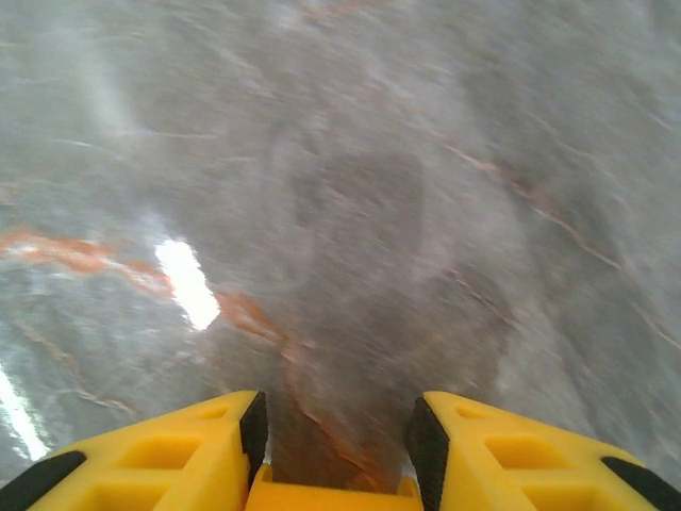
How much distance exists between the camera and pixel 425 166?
0.289ft

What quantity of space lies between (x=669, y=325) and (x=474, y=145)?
0.058 m

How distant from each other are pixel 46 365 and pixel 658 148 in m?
0.144

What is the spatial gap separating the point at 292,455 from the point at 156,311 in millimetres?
46

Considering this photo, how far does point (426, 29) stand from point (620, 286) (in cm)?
6.8

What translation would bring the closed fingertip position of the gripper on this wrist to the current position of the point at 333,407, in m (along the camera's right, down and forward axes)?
(-0.002, 0.000, 0.002)

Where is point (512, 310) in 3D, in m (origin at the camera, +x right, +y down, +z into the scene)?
(0.039, 0.012, 0.091)

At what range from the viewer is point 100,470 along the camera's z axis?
58 mm

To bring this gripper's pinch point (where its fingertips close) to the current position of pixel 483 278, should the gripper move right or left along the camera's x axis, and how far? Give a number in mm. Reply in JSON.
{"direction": "right", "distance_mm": 31}

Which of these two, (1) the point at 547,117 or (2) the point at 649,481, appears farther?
(1) the point at 547,117

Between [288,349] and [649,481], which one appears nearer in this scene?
[649,481]

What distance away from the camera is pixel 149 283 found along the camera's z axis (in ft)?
0.309

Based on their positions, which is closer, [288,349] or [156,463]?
[156,463]

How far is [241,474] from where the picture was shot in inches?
2.89

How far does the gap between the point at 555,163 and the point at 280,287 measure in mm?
64

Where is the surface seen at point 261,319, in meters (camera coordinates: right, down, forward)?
(-0.017, 0.014, 0.094)

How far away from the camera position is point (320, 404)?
0.095 meters

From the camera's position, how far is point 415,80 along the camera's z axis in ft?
0.283

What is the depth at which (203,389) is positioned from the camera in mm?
96

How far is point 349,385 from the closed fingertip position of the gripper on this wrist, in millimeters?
6

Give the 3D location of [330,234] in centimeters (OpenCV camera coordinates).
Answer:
(-0.1, -0.5, 9.1)

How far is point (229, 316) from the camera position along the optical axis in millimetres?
94

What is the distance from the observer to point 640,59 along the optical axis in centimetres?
8.4

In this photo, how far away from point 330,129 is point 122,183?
0.155 feet
